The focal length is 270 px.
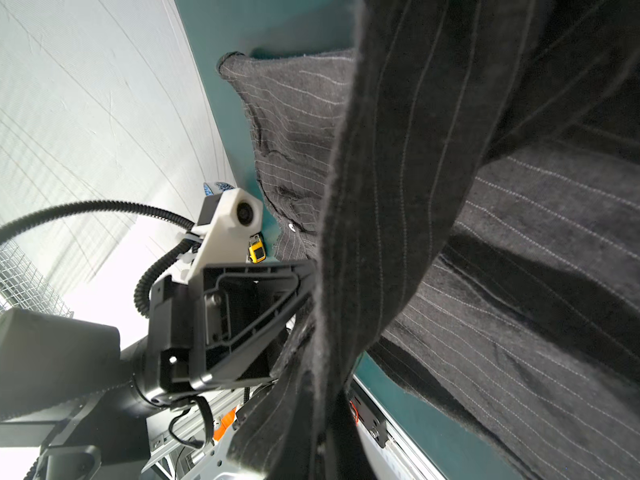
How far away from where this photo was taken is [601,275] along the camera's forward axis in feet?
0.311

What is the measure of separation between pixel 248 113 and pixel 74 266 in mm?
418

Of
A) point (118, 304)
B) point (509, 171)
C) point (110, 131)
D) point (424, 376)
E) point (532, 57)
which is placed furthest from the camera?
point (118, 304)

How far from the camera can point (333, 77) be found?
0.151 metres

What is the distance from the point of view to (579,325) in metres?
0.109

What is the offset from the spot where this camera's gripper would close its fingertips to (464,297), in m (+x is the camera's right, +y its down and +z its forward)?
(0.082, -0.019, 0.055)

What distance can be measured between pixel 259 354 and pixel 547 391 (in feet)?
0.492

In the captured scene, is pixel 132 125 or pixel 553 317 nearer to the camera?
pixel 553 317

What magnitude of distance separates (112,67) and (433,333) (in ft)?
1.776

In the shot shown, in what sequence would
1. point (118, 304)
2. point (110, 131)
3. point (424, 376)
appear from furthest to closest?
point (118, 304) > point (110, 131) > point (424, 376)

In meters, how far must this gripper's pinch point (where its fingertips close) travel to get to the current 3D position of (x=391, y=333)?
0.151

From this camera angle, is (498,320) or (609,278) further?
(498,320)

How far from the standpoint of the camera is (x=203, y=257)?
176 millimetres

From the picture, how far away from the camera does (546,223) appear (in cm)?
10.0

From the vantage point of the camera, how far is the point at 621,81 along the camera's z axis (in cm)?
7.0

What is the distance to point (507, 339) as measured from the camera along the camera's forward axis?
0.458 feet

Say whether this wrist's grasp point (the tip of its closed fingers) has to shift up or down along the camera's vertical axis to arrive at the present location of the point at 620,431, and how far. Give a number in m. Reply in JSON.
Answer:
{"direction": "down", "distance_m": 0.026}

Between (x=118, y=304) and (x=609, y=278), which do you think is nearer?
(x=609, y=278)

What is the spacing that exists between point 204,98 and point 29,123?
244 millimetres

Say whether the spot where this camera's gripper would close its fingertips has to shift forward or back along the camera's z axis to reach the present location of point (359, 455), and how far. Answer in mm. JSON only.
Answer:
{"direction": "back", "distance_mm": 33}

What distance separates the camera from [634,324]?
0.307ft

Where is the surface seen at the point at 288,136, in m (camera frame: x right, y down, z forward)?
(-0.028, -0.085, 0.232)

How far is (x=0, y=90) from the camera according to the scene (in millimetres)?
352

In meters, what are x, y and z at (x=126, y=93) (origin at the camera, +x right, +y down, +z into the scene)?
(-0.308, -0.219, 0.416)

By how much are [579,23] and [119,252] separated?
600mm

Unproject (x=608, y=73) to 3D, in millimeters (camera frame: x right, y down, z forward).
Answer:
(75, -41, 70)

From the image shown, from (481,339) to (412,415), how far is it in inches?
6.46
